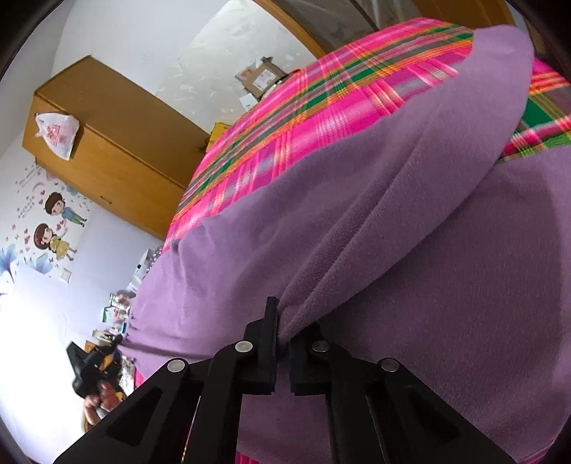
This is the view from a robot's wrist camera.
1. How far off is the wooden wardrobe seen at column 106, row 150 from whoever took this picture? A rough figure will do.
About 85 centimetres
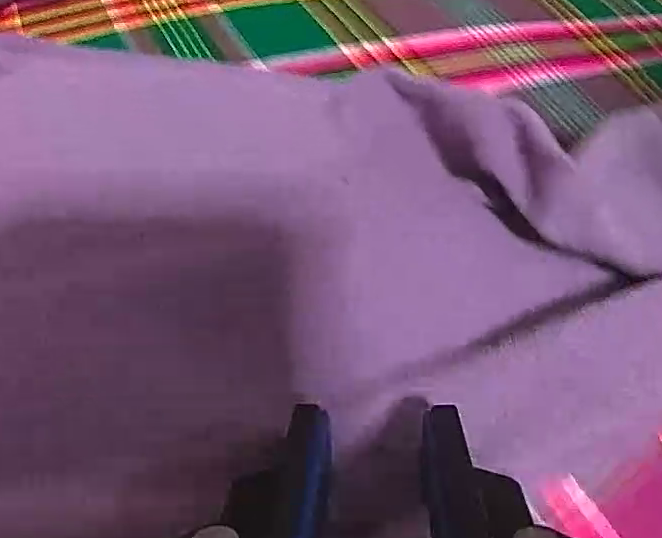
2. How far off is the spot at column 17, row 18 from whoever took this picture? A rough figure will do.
About 20 centimetres
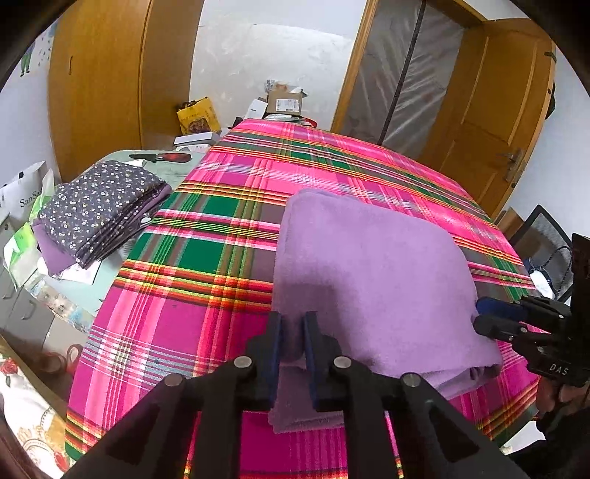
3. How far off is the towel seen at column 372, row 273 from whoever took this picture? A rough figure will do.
About 16 centimetres
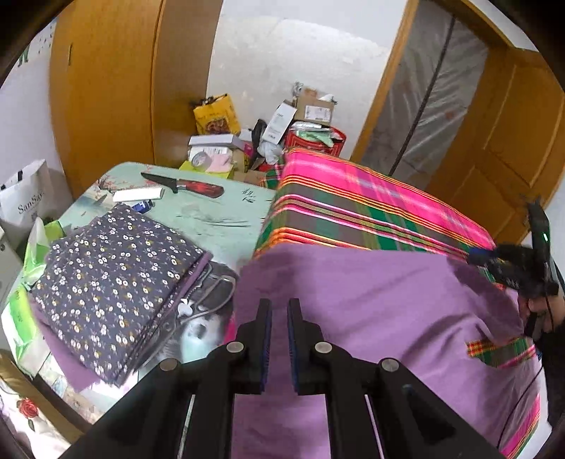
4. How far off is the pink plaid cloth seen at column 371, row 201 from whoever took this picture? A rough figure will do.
About 38 centimetres
